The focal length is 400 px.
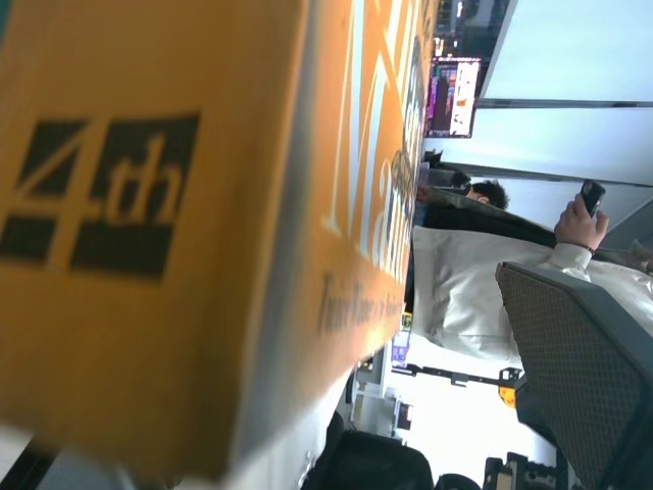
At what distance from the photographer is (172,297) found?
5.3 centimetres

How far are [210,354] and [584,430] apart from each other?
0.065 meters

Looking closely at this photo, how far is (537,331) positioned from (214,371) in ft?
0.219

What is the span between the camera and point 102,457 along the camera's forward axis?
0.168ft

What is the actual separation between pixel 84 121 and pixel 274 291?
0.034 meters

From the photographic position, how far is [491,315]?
0.985m

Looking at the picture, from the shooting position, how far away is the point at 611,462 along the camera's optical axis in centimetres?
6.3

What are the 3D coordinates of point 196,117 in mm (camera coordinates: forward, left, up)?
(50, 16, 16)

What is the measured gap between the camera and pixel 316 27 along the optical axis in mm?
57

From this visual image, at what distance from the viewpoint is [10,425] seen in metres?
0.054

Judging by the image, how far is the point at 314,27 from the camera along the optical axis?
5.6 cm

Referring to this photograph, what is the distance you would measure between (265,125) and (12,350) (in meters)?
0.044

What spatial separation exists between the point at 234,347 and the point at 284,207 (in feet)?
0.074

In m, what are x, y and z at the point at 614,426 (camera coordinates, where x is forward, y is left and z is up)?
(0.062, -0.045, -0.028)

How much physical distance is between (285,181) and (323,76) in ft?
0.057

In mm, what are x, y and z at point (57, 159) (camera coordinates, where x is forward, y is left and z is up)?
(55, 37, 12)

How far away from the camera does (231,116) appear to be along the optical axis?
0.050m

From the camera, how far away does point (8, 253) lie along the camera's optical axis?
5.6 cm
